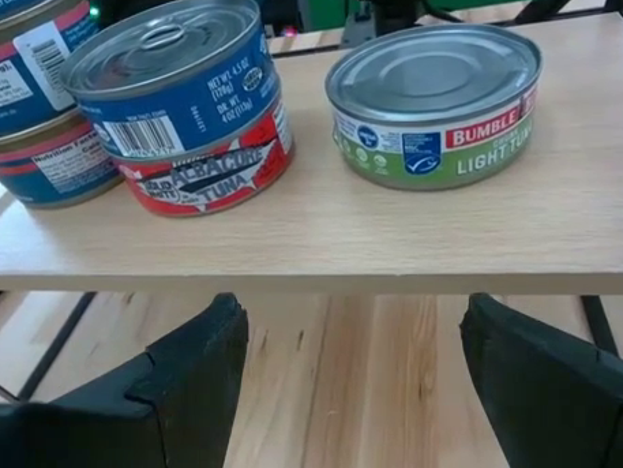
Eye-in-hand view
The spot at pixel column 209, row 442 is at a depth of 0.08 m.
The spot at pixel column 351, row 82 lies at roughly 0.18 m from the camera.
The spot at pixel column 502, row 66 is at a depth of 0.17 m.
Measured from the camera, the spot at pixel column 349, row 209 is 0.18 m away.
Between the spot at pixel column 183, row 107 and the spot at pixel column 78, row 243, the one more in the foreground is the spot at pixel column 183, row 107.
